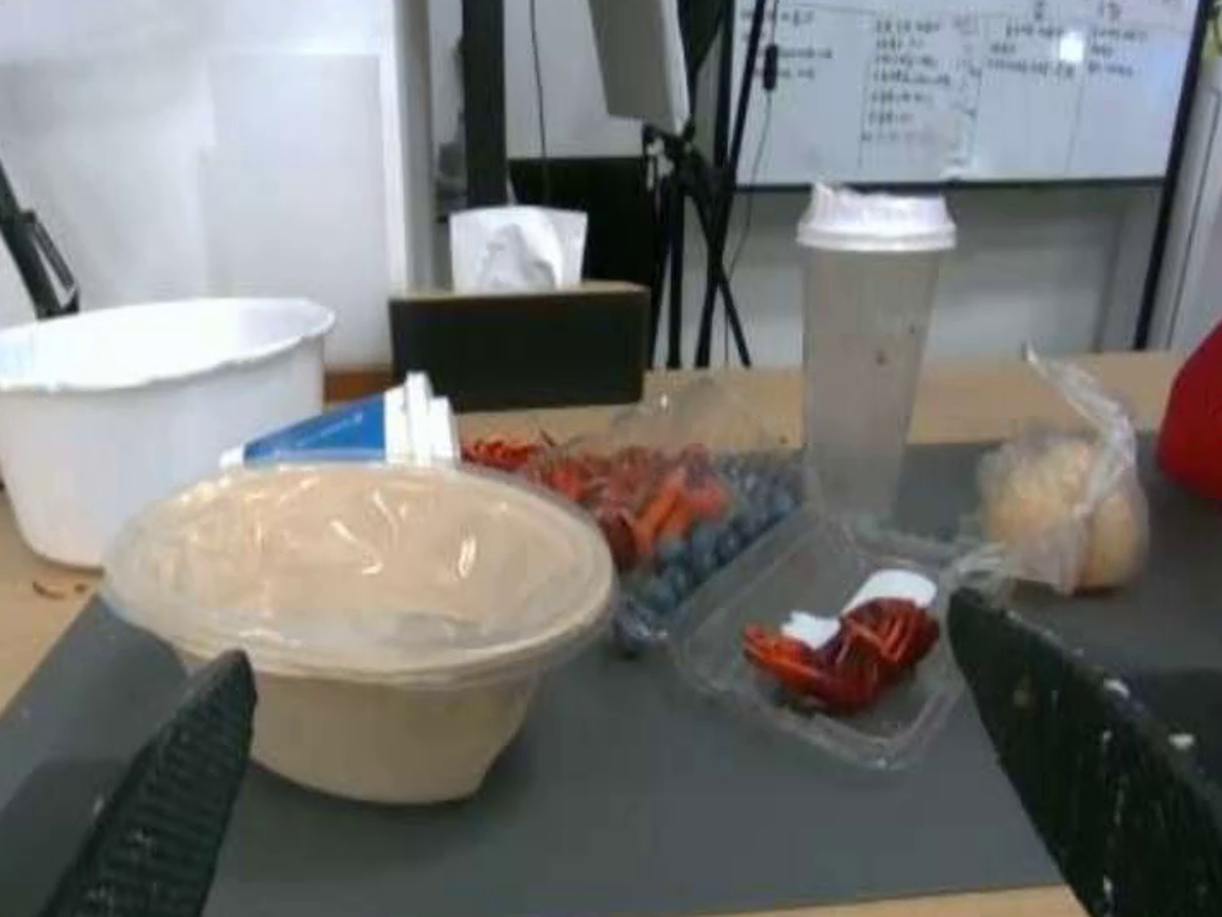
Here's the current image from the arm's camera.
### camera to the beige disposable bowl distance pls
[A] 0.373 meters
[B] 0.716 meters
[A]

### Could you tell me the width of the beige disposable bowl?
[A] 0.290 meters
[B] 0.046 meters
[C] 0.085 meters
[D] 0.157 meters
[D]

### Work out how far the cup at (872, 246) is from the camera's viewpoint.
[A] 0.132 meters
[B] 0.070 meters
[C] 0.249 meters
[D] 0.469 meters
[D]

